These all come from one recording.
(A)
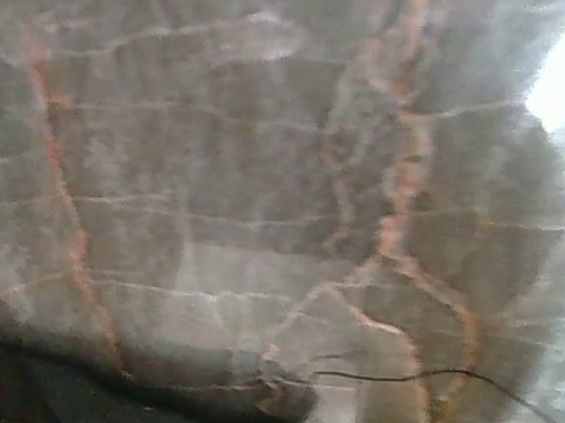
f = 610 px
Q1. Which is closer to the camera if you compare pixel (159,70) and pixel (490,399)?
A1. pixel (159,70)

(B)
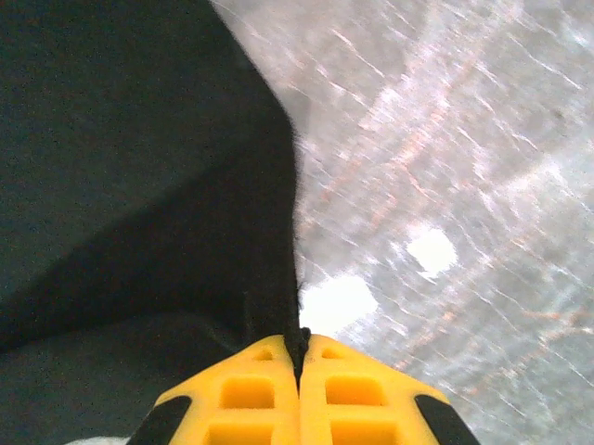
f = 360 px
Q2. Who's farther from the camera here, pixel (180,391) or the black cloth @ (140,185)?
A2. the black cloth @ (140,185)

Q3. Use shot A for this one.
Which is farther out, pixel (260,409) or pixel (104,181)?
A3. pixel (260,409)

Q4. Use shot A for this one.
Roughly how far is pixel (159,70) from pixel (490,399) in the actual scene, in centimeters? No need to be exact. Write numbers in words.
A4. six centimetres

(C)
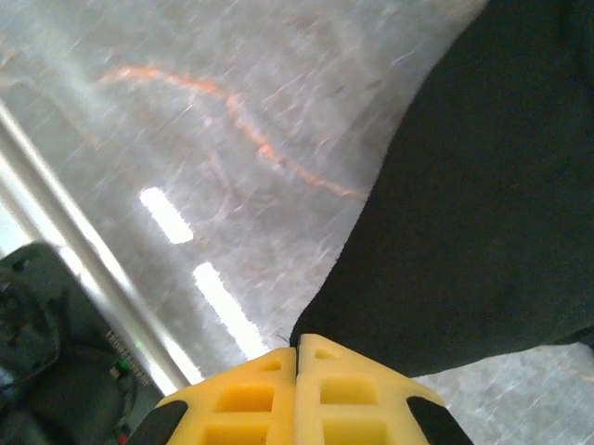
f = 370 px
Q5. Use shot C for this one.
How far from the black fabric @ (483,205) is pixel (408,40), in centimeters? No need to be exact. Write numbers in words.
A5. eleven centimetres

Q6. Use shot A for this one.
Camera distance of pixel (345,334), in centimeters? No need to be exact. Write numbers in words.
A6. eight centimetres

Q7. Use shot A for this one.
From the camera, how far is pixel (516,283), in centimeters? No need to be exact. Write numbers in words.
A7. seven centimetres

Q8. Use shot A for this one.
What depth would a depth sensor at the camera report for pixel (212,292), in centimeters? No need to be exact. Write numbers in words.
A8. eight centimetres

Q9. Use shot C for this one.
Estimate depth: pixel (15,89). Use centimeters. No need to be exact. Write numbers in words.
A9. twenty-two centimetres

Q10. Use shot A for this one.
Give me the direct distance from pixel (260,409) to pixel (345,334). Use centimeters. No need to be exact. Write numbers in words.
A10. two centimetres

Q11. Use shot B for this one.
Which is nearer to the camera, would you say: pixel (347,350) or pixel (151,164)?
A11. pixel (347,350)

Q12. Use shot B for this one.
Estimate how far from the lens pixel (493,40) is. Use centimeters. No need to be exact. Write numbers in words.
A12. fifteen centimetres

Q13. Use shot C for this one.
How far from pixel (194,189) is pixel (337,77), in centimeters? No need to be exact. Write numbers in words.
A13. eleven centimetres

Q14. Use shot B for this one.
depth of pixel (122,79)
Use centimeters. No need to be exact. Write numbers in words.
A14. fourteen centimetres

